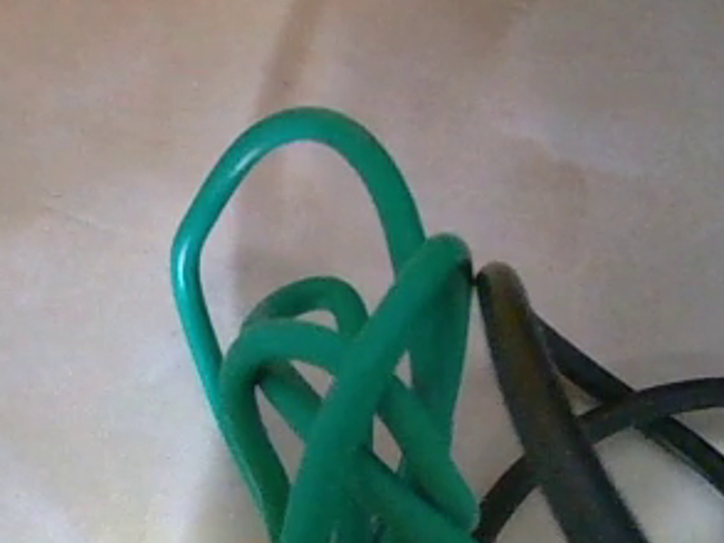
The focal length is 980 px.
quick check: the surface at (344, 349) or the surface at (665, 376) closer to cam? The surface at (344, 349).
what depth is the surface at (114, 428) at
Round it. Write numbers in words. Ten centimetres.
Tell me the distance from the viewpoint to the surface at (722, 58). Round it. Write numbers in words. Twelve centimetres.
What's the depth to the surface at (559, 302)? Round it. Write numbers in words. Eleven centimetres.
